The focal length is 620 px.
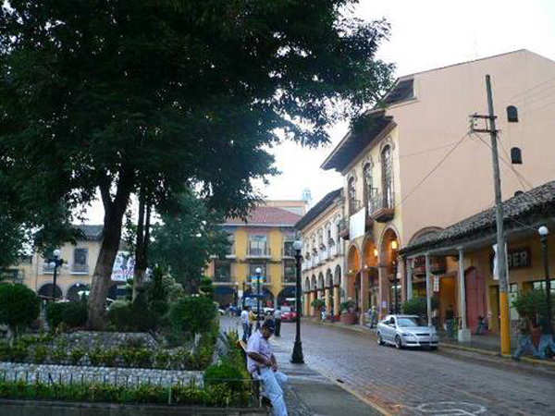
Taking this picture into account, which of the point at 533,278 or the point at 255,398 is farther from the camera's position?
the point at 533,278

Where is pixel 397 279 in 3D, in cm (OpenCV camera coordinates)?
(723, 433, 3766)

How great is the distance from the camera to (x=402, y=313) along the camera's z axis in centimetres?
3222

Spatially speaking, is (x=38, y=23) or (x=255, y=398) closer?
(x=255, y=398)

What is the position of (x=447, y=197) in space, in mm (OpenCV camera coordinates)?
(9704, -608, 35656)

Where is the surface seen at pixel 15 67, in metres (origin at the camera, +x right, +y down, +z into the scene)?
(-4.23, -2.26, 10.06)

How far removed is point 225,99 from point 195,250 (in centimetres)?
3294

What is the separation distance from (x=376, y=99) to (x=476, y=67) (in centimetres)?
2470

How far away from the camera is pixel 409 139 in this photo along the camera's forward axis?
35719 millimetres

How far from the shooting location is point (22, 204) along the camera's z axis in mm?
15336

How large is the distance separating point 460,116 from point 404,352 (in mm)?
17256

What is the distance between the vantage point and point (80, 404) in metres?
8.99

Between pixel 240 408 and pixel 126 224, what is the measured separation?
13.9m

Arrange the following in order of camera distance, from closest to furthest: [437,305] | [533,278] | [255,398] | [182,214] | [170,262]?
1. [255,398]
2. [182,214]
3. [533,278]
4. [437,305]
5. [170,262]

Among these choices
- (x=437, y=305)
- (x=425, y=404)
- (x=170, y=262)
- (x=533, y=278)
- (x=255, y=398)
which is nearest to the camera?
(x=255, y=398)

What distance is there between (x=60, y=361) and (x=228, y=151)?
16.8ft

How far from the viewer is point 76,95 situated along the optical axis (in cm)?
1095

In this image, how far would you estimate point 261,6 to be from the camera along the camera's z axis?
32.9ft

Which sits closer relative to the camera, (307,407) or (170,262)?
(307,407)

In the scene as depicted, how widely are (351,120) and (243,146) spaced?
2859 mm

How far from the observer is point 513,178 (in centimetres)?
3478

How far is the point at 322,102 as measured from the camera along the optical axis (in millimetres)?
13141

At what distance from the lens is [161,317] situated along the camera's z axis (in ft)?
57.8
